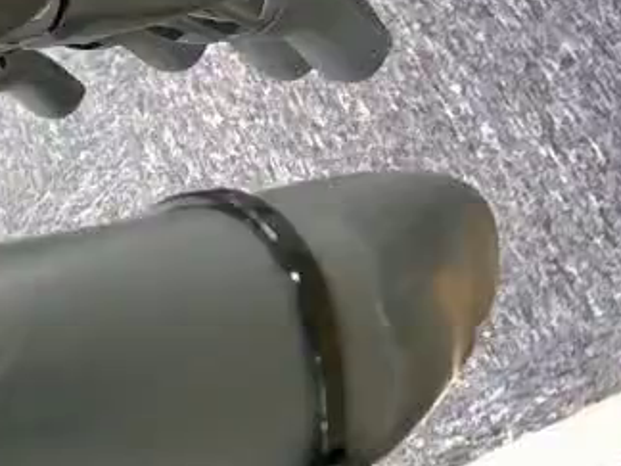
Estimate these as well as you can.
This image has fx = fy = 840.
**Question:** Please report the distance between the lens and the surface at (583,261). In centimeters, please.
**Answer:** about 62.6 cm

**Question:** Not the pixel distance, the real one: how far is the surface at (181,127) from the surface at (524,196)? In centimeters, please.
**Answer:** about 39.9 cm

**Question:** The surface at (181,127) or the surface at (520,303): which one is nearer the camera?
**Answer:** the surface at (520,303)

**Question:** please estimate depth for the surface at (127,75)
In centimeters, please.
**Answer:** about 97.8 cm

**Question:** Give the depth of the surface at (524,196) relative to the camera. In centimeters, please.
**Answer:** about 66.1 cm

